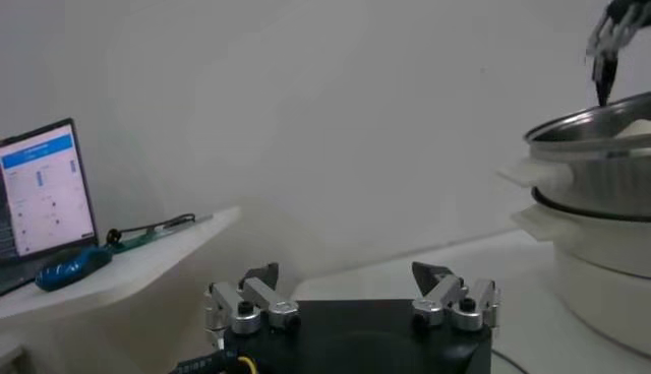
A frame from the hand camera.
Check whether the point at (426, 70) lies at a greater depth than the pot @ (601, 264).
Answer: yep
